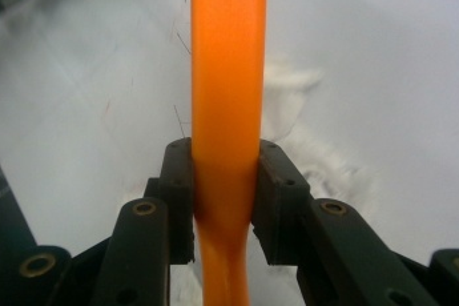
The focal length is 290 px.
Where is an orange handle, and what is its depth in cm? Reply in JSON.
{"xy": [228, 7], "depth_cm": 8.0}
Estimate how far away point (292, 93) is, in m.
0.204
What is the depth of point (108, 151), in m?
0.239
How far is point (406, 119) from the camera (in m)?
0.180
